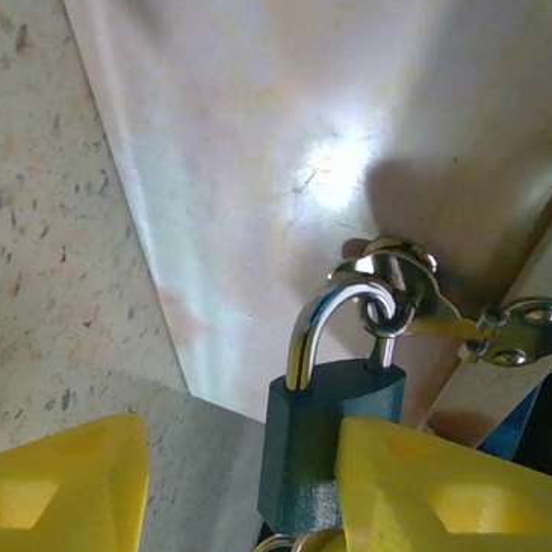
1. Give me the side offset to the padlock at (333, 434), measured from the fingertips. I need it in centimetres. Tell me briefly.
Should be 1.4 centimeters right.
